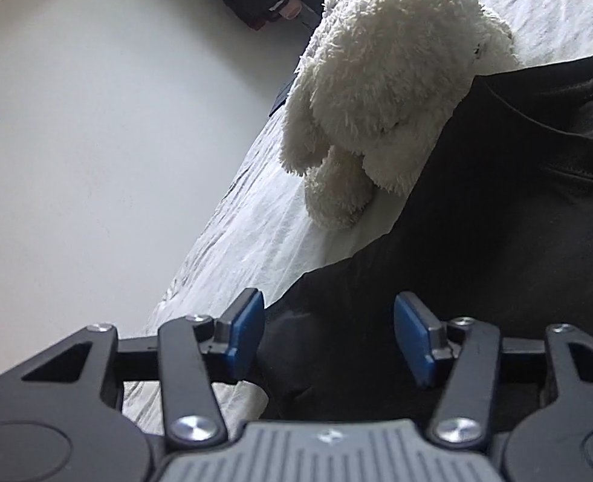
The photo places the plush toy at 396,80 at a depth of 22.0 cm.
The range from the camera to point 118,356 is 9.0 cm.
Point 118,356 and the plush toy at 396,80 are 19.3 cm apart.
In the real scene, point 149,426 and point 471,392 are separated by 54.0 cm, point to point.
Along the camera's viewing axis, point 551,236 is 15.2 cm out.
